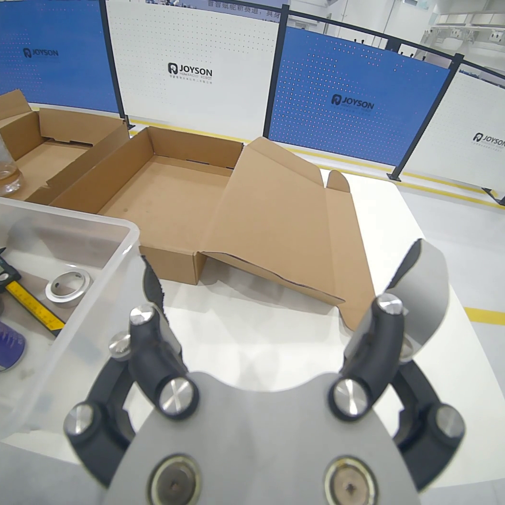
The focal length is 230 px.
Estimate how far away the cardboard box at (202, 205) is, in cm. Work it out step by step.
Physical size ≈ 48.0 cm
Edge pixels: (85, 174), (363, 248)
Size in pixels = sqrt((363 - 85)^2 + (248 - 174)^2) = 288 px
Distance from the camera = focal length * physical size / size in pixels = 230 * 48.0 / 288 = 38.3 cm
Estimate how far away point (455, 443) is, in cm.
5.4
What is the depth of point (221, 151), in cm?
50.3
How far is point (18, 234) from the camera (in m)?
0.27
